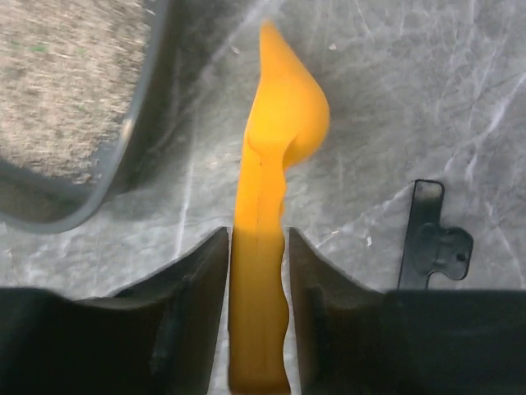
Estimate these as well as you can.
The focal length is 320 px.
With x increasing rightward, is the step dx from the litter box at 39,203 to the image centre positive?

yes

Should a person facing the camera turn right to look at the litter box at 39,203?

yes

